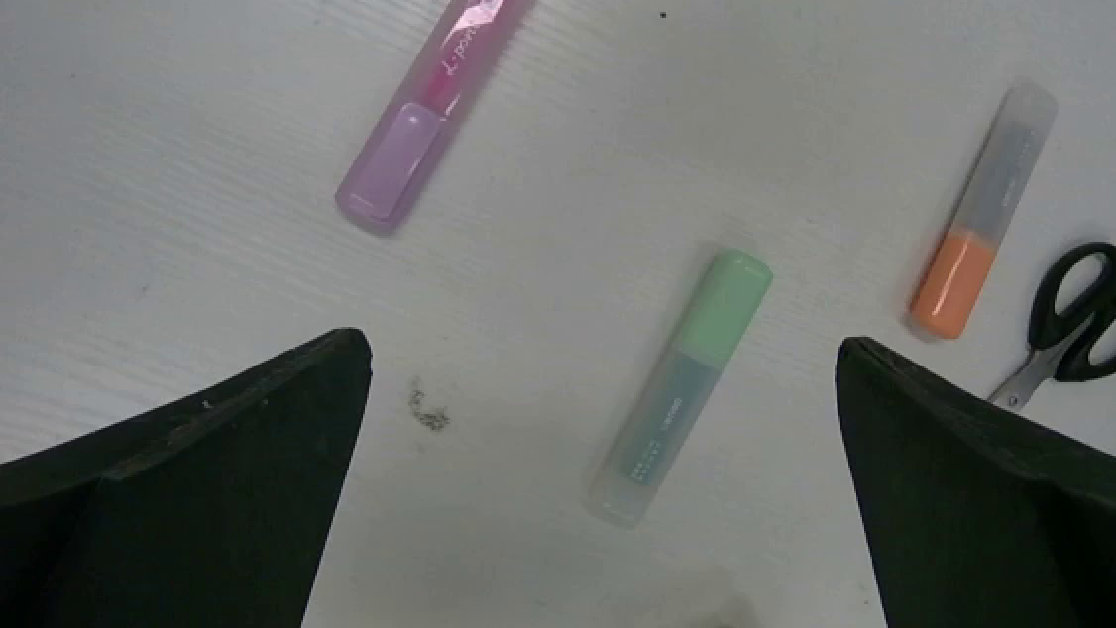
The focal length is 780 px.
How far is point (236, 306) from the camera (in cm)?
26.7
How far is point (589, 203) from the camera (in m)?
0.297
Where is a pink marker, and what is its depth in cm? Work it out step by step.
Location: (403, 149)
Endpoints: (416, 61), (472, 94)
Apparent size = sqrt((472 - 416)**2 + (94 - 61)**2) = 65 px
Real size ~ 2.2 cm
Distance from the camera = focal length * real size / apparent size = 780 * 2.2 / 65 = 26.4 cm
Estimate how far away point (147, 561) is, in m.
0.082
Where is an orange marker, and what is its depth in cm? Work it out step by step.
Location: (944, 302)
Endpoints: (931, 331), (1040, 89)
Apparent size = sqrt((1040 - 931)**2 + (331 - 89)**2) = 265 px
Real size ~ 11.7 cm
Distance from the camera = focal length * real size / apparent size = 780 * 11.7 / 265 = 34.4 cm
